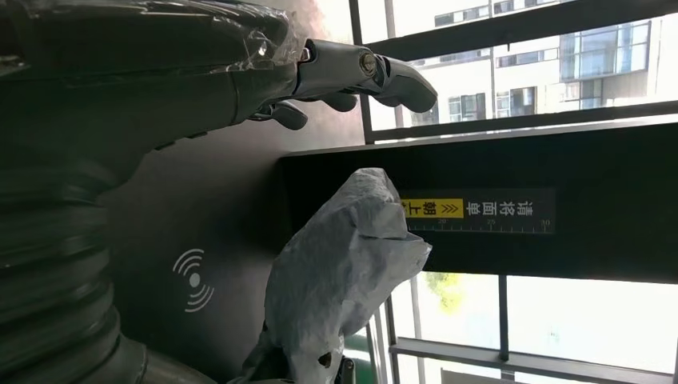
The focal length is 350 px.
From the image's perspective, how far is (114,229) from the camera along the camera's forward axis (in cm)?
22.7

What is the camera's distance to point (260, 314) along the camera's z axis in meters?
0.387
